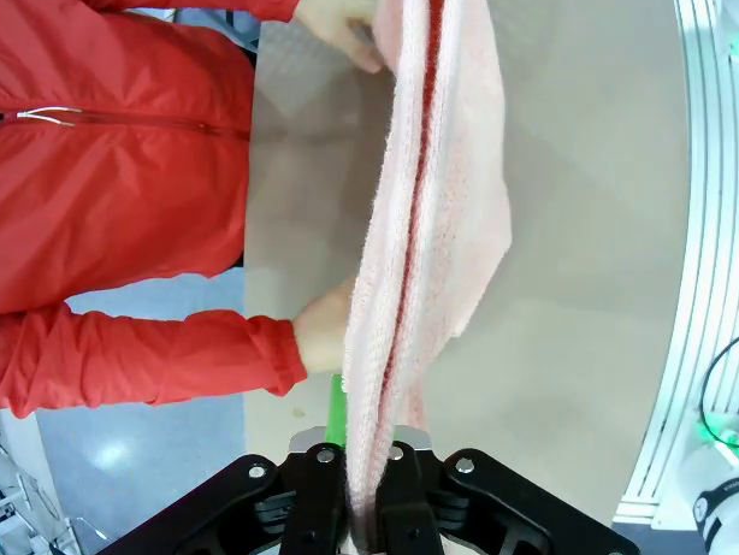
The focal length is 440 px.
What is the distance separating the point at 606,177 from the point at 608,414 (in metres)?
0.299

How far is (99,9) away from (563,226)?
1.963 feet

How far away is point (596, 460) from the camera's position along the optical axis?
498 millimetres

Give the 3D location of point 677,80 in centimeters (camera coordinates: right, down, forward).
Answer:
(38.4, -24.7, 40.8)

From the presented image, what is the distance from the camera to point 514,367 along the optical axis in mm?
525

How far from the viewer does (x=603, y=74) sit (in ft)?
1.453

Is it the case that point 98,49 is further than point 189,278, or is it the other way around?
point 189,278

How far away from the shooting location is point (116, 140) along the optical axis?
0.395 metres

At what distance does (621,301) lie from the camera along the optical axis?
47.0 cm

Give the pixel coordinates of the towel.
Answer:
(425, 229)

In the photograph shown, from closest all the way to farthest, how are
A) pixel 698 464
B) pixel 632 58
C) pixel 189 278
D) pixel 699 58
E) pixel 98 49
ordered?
pixel 98 49, pixel 632 58, pixel 699 58, pixel 698 464, pixel 189 278

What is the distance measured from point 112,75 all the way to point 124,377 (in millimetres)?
323

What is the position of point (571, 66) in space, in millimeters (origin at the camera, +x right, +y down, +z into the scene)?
(249, -260, 456)

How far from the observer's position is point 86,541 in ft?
8.653

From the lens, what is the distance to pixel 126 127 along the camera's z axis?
1.321 ft

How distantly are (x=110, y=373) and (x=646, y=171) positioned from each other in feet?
2.148

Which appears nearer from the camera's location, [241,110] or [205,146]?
[205,146]

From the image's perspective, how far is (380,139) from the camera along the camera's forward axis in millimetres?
547
